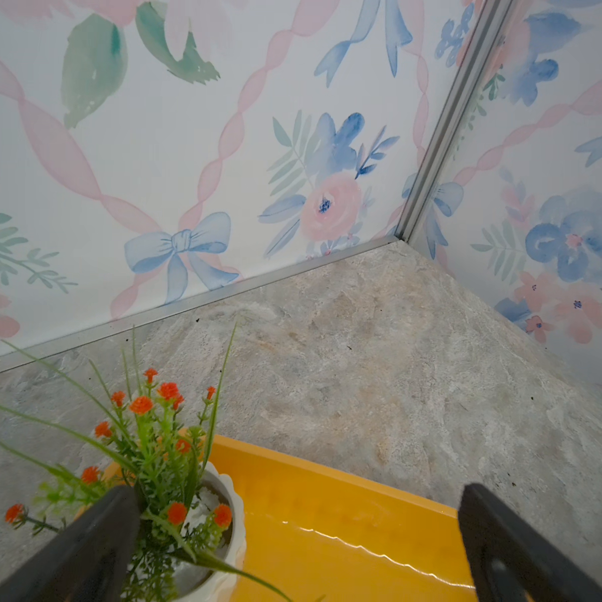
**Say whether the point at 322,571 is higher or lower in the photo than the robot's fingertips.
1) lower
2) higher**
1)

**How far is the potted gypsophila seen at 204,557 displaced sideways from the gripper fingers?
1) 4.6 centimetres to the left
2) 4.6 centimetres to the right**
1)

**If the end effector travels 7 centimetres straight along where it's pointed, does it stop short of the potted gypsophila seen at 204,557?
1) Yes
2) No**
2)

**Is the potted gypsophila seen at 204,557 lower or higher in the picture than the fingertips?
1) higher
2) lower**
2)

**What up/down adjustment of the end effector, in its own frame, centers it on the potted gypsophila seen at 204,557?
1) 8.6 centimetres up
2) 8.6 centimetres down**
2)

